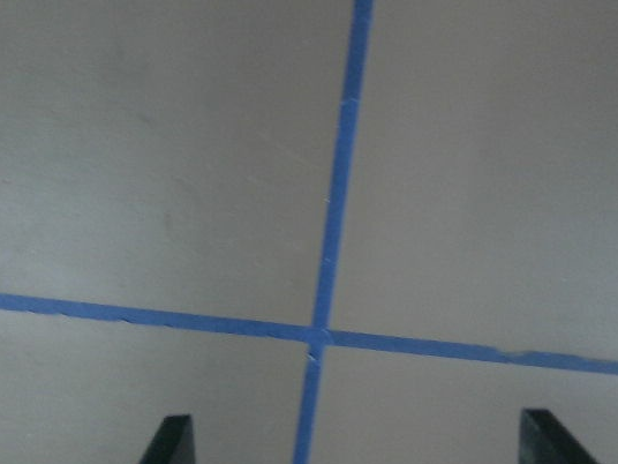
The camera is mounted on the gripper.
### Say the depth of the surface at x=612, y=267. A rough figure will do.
That's 31 cm.

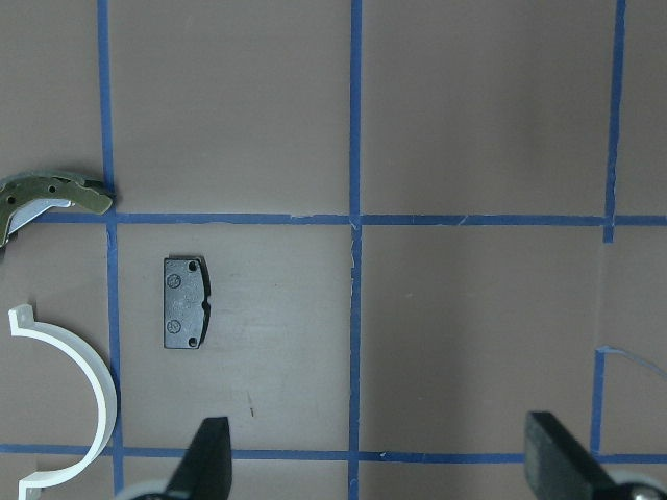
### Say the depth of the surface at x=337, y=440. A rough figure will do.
That's 49 cm.

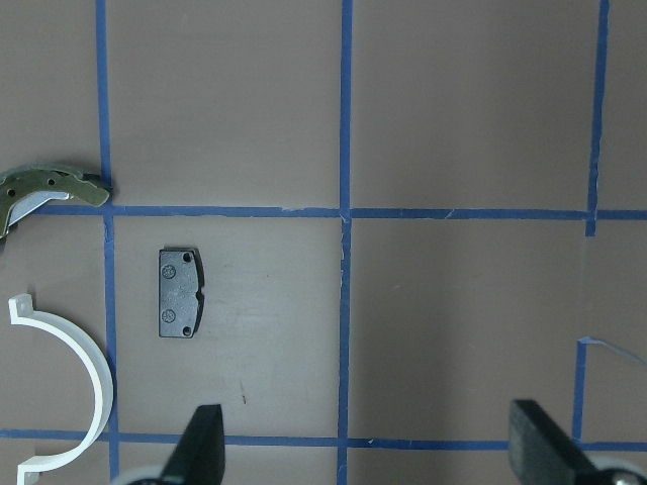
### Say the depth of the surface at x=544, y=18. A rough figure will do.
That's 45 cm.

